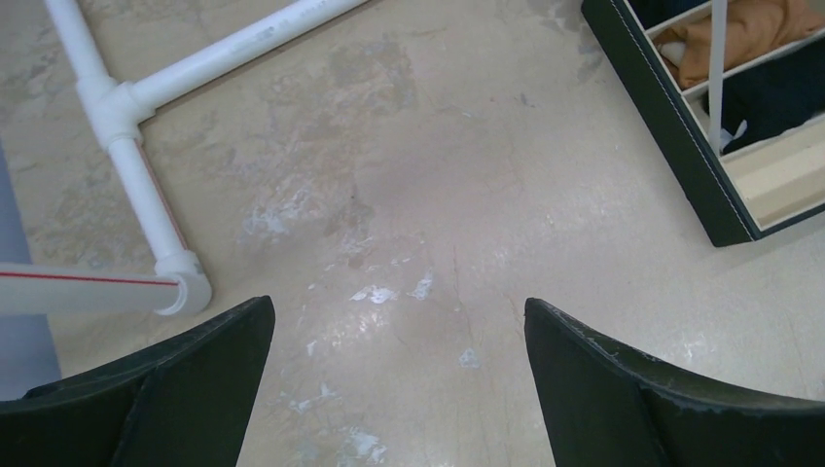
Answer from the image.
How far left or right should I steer the arm to line up with the shallow black-framed box @ (780, 194), in inches?

12.4 to the right

Tell me the along-axis distance from the gripper's tips to the shallow black-framed box @ (780, 194). Use inches.

7.2

Along the gripper's pointing direction, how far is the fingertip plane from the black fabric garment @ (774, 92), in inches?

8.4

How far must I translate sideways so my jaws align with the black fabric garment @ (774, 92), in inches?

11.0 to the right

